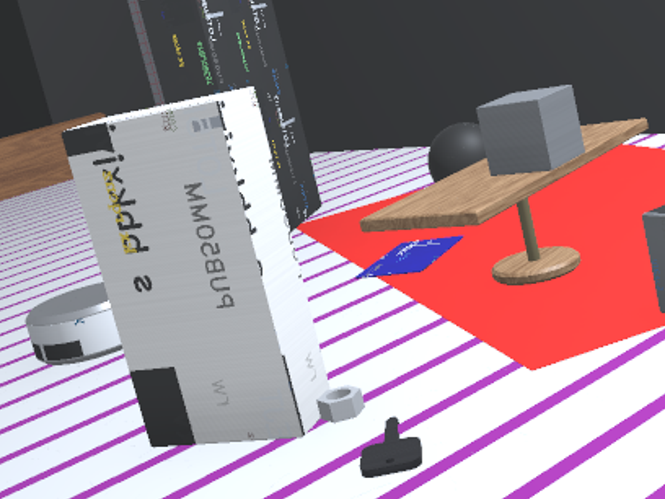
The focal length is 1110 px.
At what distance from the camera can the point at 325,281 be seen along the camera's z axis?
816mm

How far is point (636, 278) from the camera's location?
64.3 centimetres

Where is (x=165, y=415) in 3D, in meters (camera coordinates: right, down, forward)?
(-0.082, 0.082, 0.558)

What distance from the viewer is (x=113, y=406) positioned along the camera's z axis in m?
0.649

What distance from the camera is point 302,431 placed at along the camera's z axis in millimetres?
530

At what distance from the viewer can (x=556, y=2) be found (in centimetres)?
134.7

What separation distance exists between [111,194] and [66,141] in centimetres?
3.4

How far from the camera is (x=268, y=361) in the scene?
525 millimetres

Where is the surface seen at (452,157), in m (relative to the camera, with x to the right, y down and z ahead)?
(0.102, -0.078, 0.945)

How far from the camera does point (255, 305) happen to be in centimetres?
51.9

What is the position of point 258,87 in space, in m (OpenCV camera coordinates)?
(-0.067, -0.146, 1.004)

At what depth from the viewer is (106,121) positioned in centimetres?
52.8

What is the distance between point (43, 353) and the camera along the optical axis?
30.21 inches

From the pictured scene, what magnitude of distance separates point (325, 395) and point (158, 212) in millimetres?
120

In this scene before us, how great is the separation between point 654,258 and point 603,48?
80.1cm
